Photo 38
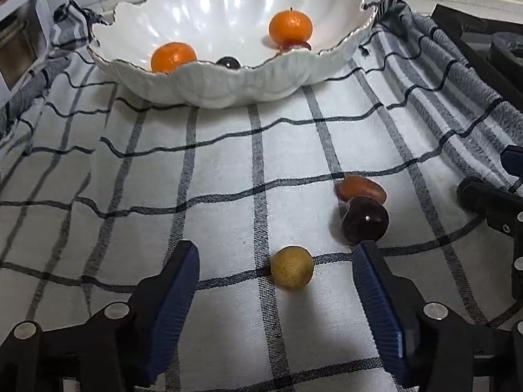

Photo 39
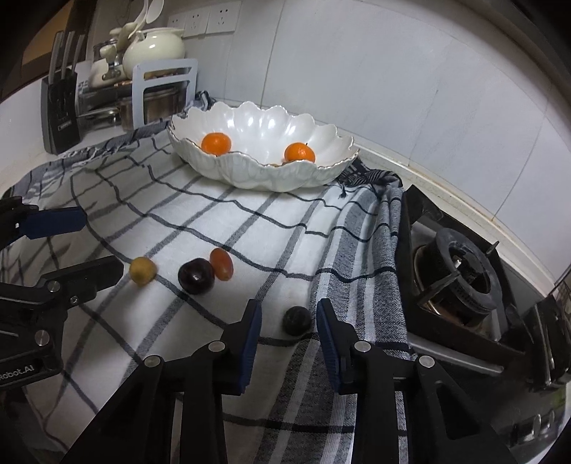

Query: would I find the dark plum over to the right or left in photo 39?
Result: Left.
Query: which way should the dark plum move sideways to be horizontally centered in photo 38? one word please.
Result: Left.
